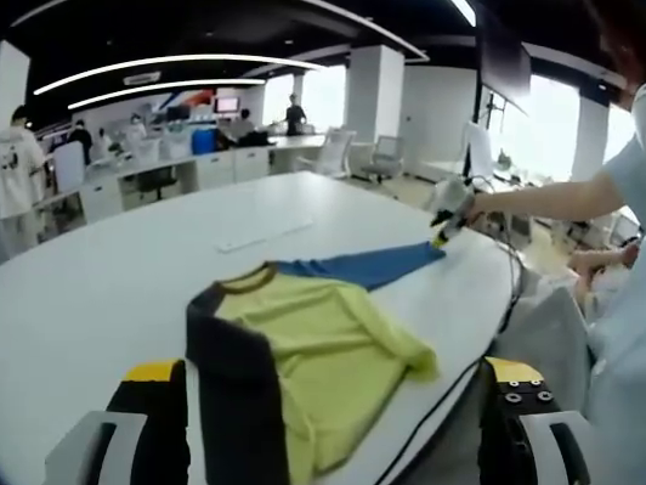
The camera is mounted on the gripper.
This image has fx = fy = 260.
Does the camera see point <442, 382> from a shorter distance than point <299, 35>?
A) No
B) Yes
B
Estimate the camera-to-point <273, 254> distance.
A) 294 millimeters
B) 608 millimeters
B
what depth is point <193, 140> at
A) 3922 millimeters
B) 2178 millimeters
B
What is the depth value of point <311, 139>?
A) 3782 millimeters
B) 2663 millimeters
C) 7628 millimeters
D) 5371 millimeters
A
